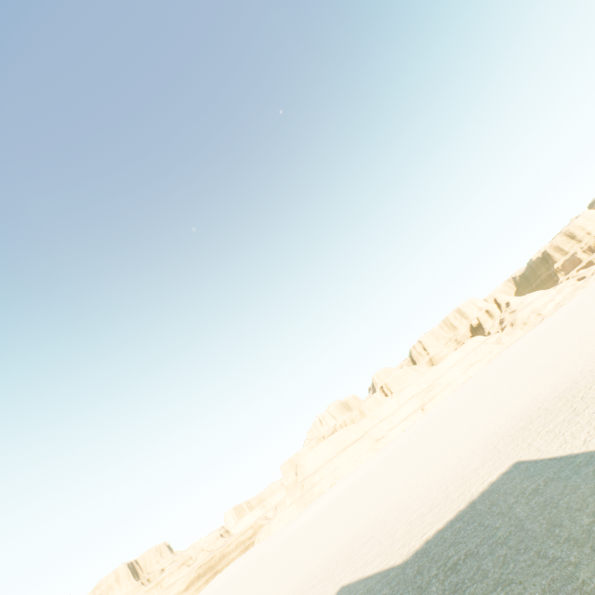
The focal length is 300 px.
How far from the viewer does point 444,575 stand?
9461 mm

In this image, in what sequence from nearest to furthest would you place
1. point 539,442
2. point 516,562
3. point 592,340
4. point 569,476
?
point 516,562 < point 569,476 < point 539,442 < point 592,340

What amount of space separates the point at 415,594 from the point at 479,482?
21.9 ft

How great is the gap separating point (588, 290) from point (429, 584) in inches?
3255

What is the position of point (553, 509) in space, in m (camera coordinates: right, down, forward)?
(7.39, 6.13, 8.59)

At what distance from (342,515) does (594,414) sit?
27940 millimetres

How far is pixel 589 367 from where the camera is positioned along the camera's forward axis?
58.6 ft

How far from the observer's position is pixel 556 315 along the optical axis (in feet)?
212

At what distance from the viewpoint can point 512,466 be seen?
13.1 meters

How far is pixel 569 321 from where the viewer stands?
43969 mm

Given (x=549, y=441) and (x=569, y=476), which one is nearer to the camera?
(x=569, y=476)

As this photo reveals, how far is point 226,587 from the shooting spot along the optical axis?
155 ft

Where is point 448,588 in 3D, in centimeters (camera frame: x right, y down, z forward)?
(443, 854, 872)

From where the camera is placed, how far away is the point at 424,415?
240ft

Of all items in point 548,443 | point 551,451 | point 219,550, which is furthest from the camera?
point 219,550

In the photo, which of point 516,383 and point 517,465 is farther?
point 516,383

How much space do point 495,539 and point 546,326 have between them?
225 feet

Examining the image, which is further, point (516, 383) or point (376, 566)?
point (516, 383)

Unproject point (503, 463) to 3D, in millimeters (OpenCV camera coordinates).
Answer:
(9772, 7875, 14117)

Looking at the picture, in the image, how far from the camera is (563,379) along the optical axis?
1941 cm

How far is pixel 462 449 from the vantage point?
849 inches

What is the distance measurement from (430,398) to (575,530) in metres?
79.8

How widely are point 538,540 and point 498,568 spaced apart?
1.30 metres
